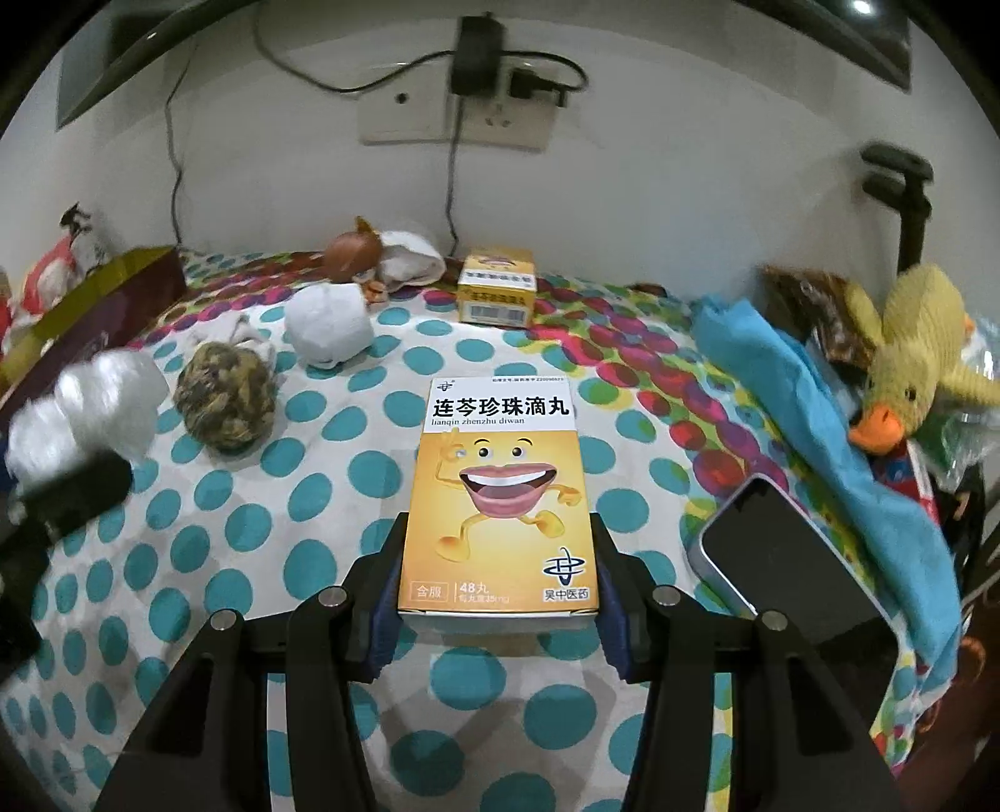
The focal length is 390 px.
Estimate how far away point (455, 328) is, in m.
0.256
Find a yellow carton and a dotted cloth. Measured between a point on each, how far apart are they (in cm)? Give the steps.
Yellow carton: pixel (498, 553), depth: about 9.6 cm
Dotted cloth: pixel (529, 722), depth: about 9.8 cm
Difference in the image plane: about 6.5 cm
Depth difference = 9.8 - 9.6 = 0.2 cm
Total distance = sqrt(difference in the image plane^2 + depth difference^2) = sqrt(6.5^2 + 0.2^2) = 6.5 cm
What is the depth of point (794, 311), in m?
0.262
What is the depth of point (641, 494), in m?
0.170
